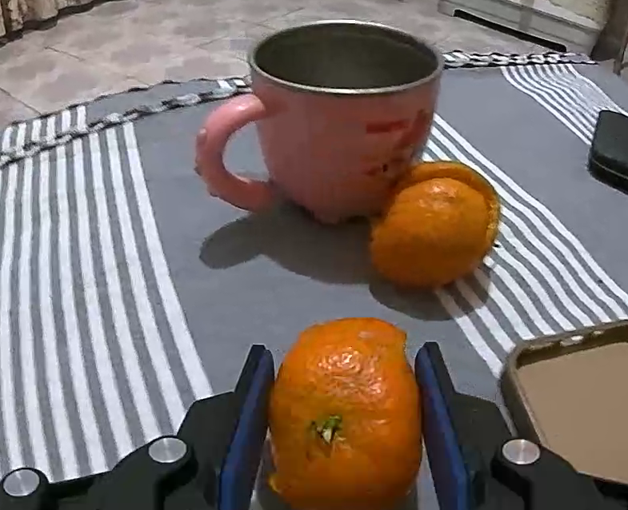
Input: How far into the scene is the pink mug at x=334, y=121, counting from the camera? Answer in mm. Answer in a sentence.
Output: The depth of the pink mug at x=334, y=121 is 171 mm.
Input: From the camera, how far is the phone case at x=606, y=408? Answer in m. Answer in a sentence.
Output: The distance between the lens and the phone case at x=606, y=408 is 0.150 m.
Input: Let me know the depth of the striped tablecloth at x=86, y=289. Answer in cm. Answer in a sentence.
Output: The striped tablecloth at x=86, y=289 lies at roughly 18.5 cm from the camera.
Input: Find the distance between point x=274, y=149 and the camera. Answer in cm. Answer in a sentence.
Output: The z-distance from the camera to point x=274, y=149 is 19.2 cm.
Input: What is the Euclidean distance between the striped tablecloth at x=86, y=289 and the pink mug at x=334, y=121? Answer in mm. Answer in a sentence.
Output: The actual distance between the striped tablecloth at x=86, y=289 and the pink mug at x=334, y=121 is close to 117 mm.
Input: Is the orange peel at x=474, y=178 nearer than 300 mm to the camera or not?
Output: yes
